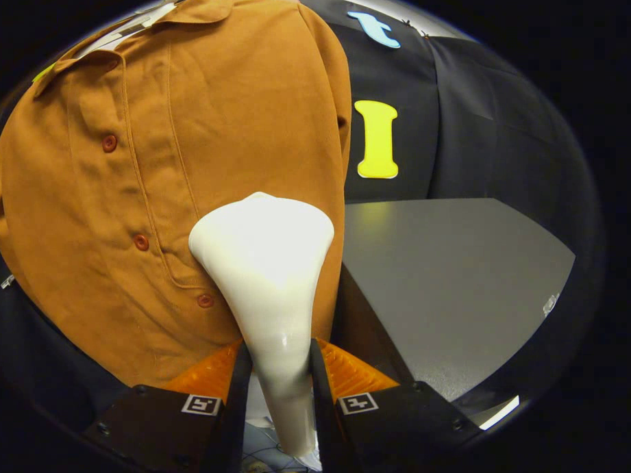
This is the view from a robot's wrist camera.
Relative to the camera, the spot at pixel (452, 311) sits at a depth of 148 millimetres.
Measured from the camera, the spot at pixel (109, 346) is 142 millimetres away.
From the grey desk near (454, 281) to the spot at pixel (360, 275) it is 96 millimetres.
The vector from the spot at pixel (431, 264) to the soft brown shirt near (146, 164) has a length of 270 millimetres.
